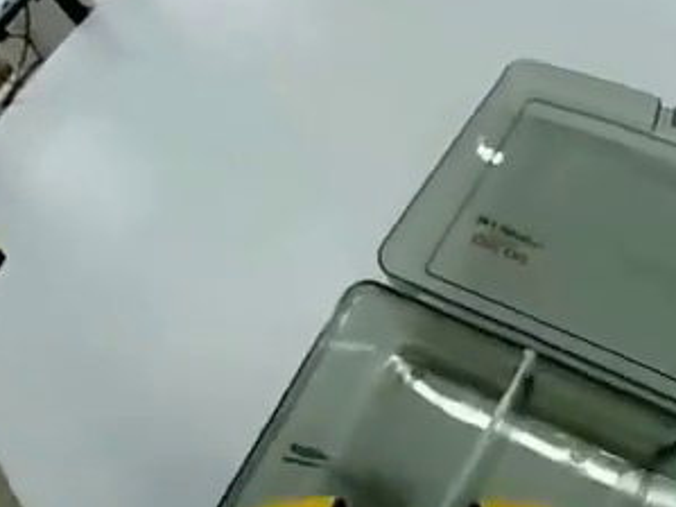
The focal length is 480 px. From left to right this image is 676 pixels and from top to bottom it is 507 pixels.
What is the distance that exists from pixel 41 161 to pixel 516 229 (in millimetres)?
406

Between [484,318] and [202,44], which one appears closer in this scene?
[484,318]

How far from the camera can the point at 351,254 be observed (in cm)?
20.0

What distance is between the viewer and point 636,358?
0.111m

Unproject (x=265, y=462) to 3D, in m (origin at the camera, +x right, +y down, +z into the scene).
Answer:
(-0.022, 0.059, 0.127)

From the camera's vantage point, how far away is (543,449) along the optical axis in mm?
136

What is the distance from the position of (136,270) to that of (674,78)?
30.0cm

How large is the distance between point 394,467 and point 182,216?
172 millimetres

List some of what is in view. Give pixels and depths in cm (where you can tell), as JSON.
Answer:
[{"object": "long clear divider", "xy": [588, 456]}, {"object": "box", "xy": [276, 426], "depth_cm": 12.8}]

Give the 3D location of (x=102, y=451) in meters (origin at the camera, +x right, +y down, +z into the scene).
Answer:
(-0.119, 0.093, 0.200)

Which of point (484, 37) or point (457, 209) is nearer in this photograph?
point (457, 209)

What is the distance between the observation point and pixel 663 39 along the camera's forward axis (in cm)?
20.0

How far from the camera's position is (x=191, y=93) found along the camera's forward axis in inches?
12.36

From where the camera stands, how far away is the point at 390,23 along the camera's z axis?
275mm

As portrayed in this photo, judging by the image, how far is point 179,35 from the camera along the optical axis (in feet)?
1.239

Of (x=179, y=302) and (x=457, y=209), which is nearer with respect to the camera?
(x=457, y=209)

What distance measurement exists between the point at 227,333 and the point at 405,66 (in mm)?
167

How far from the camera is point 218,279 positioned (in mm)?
220
